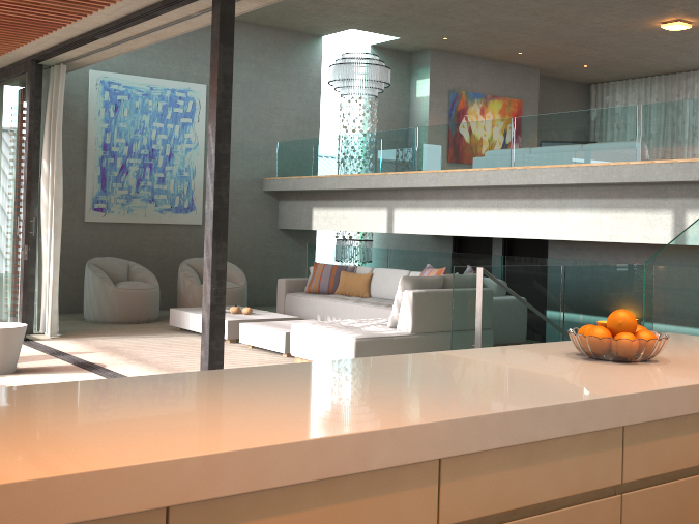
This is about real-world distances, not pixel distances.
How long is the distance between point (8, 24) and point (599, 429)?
629cm

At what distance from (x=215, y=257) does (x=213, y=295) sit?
27 cm

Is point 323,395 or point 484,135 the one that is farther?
point 484,135

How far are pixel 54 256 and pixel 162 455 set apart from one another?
8.84m

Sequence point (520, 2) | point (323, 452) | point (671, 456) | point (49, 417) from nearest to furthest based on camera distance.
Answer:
point (323, 452), point (49, 417), point (671, 456), point (520, 2)

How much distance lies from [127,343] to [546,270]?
4.39 meters

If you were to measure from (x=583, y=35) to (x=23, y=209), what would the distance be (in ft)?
28.2

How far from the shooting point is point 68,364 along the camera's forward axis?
837cm

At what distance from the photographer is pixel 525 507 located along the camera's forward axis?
214 centimetres

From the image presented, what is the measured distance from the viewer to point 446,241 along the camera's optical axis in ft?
44.4

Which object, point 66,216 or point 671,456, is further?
point 66,216

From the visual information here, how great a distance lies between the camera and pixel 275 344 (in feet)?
29.4

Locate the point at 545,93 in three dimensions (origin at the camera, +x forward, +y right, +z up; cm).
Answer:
(1759, 383, 329)

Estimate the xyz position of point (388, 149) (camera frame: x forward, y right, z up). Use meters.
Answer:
(11.83, 0.51, 1.46)

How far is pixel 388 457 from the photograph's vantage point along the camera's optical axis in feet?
6.06

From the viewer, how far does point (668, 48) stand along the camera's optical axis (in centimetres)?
1442

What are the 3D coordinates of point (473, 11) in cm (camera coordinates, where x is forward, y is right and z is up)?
(1247, 172, 347)

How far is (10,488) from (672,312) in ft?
16.9

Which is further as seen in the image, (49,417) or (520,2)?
(520,2)

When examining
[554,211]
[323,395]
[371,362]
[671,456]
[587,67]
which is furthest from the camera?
[587,67]

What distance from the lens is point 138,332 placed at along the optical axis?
1056 cm

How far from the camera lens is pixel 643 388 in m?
2.35

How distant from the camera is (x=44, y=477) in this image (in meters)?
1.45
